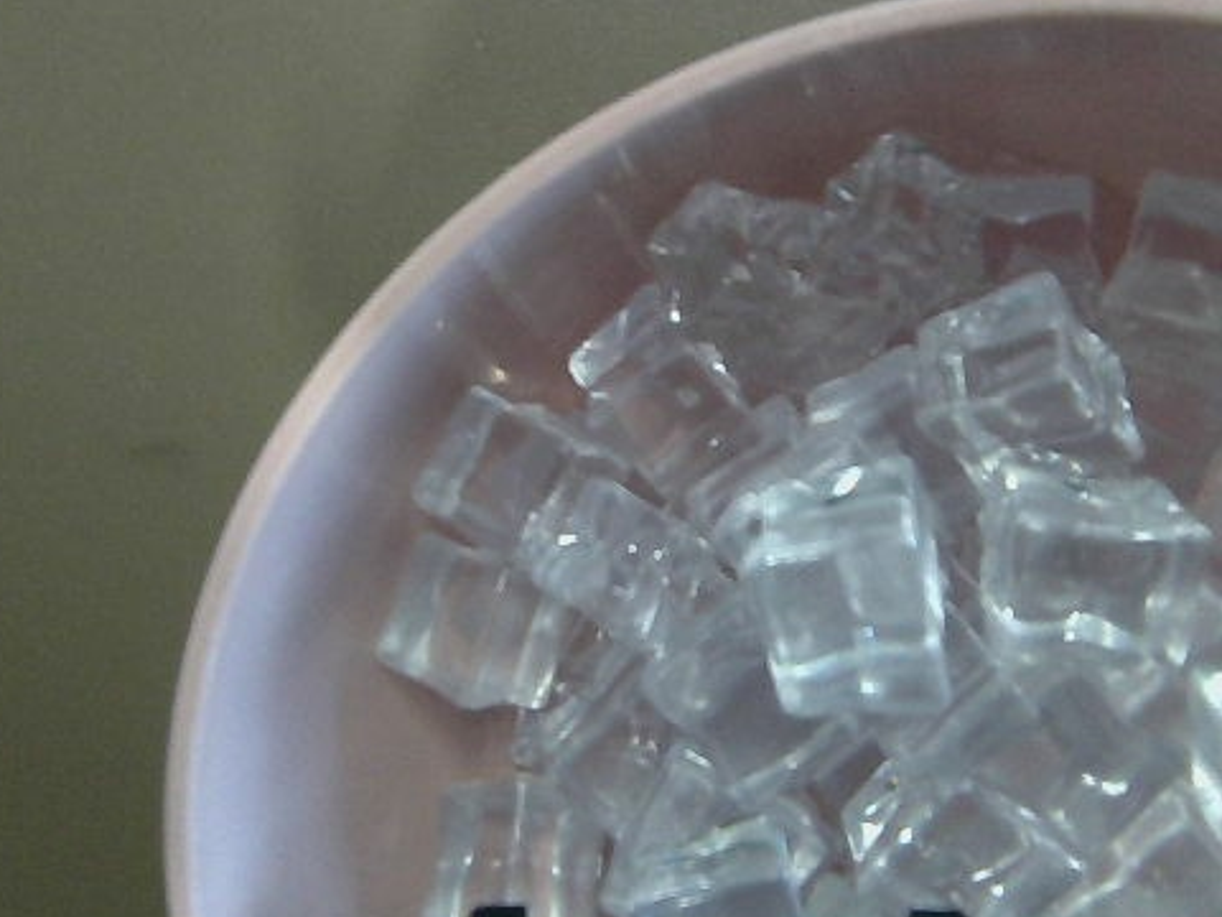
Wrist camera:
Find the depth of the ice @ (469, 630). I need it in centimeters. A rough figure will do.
Approximately 18 cm.
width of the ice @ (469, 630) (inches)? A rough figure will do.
Approximately 1 in.
